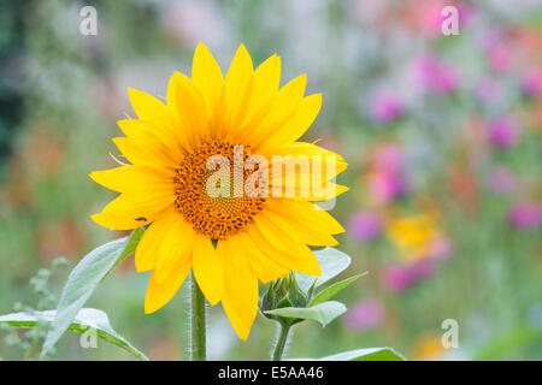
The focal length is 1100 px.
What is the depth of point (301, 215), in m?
0.516
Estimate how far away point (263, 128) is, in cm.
51.9
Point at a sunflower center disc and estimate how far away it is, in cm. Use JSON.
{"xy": [211, 205], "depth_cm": 53.6}
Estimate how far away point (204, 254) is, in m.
0.512
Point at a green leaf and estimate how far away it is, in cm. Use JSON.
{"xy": [88, 282], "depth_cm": 48.9}
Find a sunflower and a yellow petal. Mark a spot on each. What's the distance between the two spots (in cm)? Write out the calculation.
Sunflower: at (187, 178), depth ≈ 53.2 cm
Yellow petal: at (239, 288), depth ≈ 51.2 cm
Difference across the image ≈ 5.8 cm
Depth difference = 53.2 - 51.2 = 2.0 cm
Straight-line distance = √(difference across the image² + depth difference²) = √(5.8² + 2.0²) = 6.1 cm
